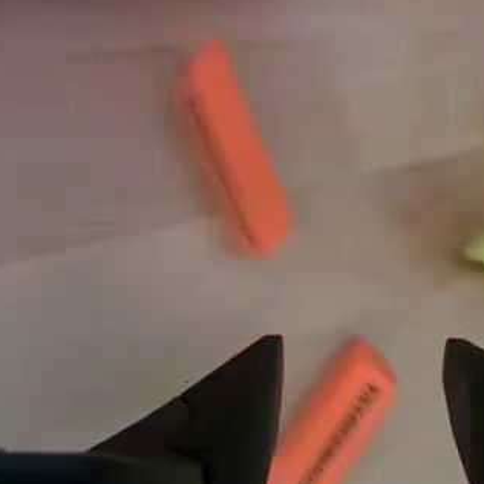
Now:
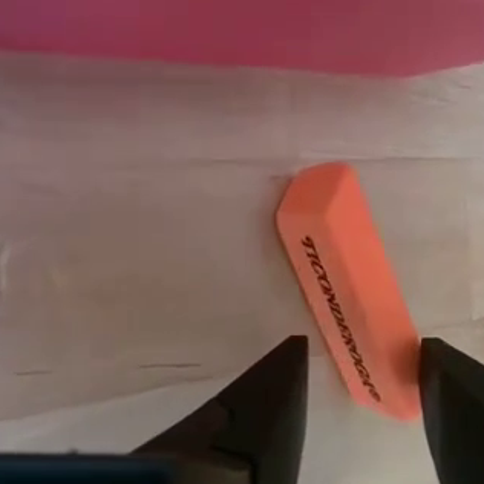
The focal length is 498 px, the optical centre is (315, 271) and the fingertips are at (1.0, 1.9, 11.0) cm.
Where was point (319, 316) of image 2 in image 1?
[210, 178]
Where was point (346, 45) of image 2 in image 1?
out of view
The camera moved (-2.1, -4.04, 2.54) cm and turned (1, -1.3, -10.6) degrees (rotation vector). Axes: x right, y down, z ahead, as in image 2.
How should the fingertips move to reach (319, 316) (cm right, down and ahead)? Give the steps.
Same point in image 1: (210, 178)
Lens distortion: small
Corrected for the turn = (210, 178) rotated by (-1, 1.3, 10.6) degrees = (240, 171)
Disparity in y = 171 − 316 = -145 px
Pixels from centre = 171 − 271 = -100 px
Depth = (focal length × move down − pixels from centre × move ahead) / disparity = (498 × (-4.04) − (-100) × 2.54) / (-145) = (-2011.92 − (-254)) / (-145) = -1757.92 / (-145) = 12.1 cm
Right of the camera = (x − centre x) × depth / focal length = (319 − 315) × 12.1 / 498 = 0.1 cm
Down from the camera = (y − centre y) × depth / focal length = (316 − 271) × 12.1 / 498 = 1.1 cm
From the fingertips = (right, down, depth) − fingertips = (0.1, 1.1, 12.1) − (1.0, 1.9, 11.0) = (-0.9, -0.8, 1.1) cm
Between the fingers? maybe
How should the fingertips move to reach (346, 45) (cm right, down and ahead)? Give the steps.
Same point in image 1: out of view, so can't triangulate
Estimated depth ≈ 9.6 cm
Right of the camera = (x − centre x) × depth / focal length = (346 − 315) × 9.6 / 498 = 0.6 cm
Down from the camera = (y − centre y) × depth / focal length = (45 − 271) × 9.6 / 498 = -4.4 cm
From the fingertips = (right, down, depth) − fingertips = (0.6, -4.4, 9.6) − (1.0, 1.9, 11.0) = (-0.4, -6.3, -1.4) cm
Between the fingers? no
